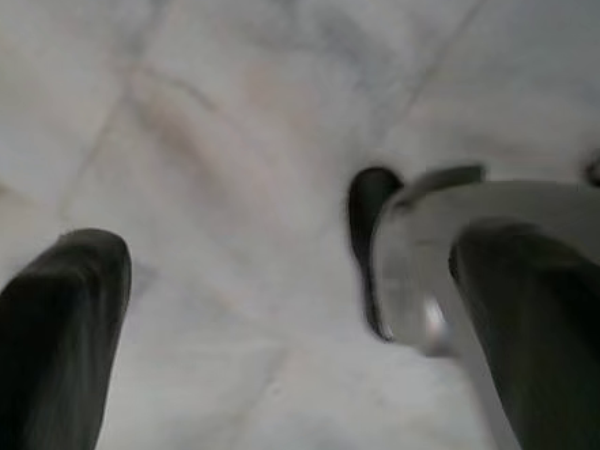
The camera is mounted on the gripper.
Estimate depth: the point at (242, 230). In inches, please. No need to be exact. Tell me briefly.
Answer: The camera sees the point at (242, 230) at a depth of 24 in.
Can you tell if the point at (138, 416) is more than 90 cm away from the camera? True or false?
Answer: false
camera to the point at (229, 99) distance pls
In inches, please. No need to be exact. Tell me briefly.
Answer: In camera coordinates, the point at (229, 99) has a depth of 23 in.
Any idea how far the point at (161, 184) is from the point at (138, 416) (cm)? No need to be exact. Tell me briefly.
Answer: Straight-line distance, the point at (161, 184) to the point at (138, 416): 28 cm.
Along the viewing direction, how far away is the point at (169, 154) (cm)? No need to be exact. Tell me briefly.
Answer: Seen from the camera, the point at (169, 154) lies at a depth of 61 cm.
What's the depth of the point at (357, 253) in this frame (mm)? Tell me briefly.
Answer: The distance between the lens and the point at (357, 253) is 610 mm.
